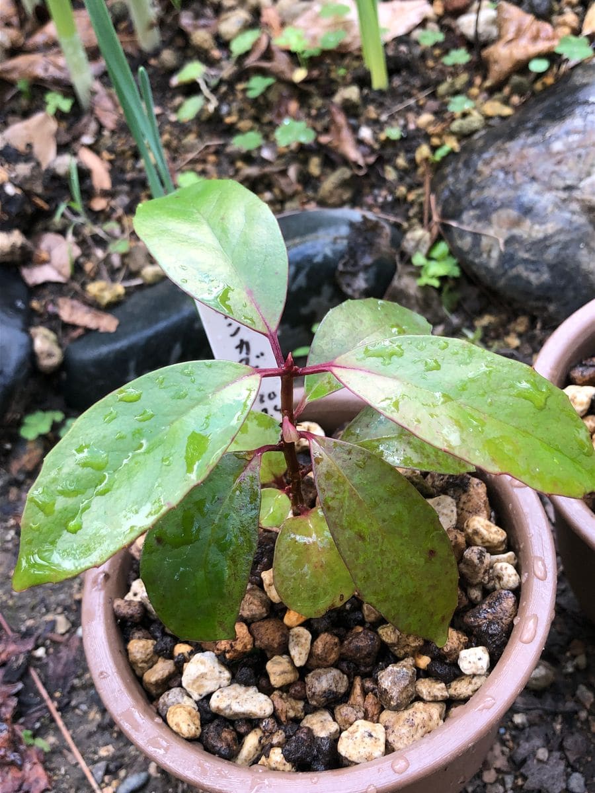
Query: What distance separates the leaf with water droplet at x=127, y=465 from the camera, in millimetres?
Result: 191 millimetres
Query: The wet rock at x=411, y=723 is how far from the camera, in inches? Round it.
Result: 9 inches
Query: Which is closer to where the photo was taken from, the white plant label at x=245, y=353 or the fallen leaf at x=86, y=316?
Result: the white plant label
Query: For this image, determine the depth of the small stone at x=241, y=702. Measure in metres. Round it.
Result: 0.24 metres
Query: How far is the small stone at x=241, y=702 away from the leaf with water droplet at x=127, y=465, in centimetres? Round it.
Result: 8 centimetres
